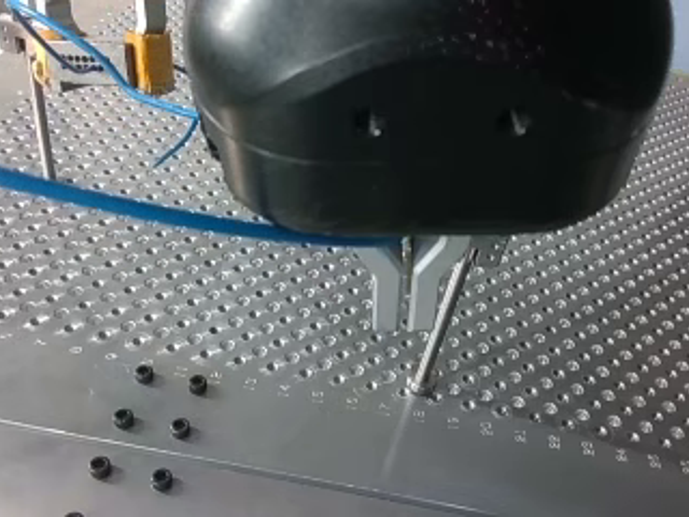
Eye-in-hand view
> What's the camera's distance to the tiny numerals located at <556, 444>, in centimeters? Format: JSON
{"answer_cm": 37.8}
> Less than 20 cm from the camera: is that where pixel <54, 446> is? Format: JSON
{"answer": false}
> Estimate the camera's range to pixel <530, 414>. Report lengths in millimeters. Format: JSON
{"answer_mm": 394}
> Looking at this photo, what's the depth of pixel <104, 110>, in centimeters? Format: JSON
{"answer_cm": 58.0}
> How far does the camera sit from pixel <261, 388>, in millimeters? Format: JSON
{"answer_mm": 376}
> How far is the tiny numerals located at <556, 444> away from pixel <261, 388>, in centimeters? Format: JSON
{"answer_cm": 17.5}
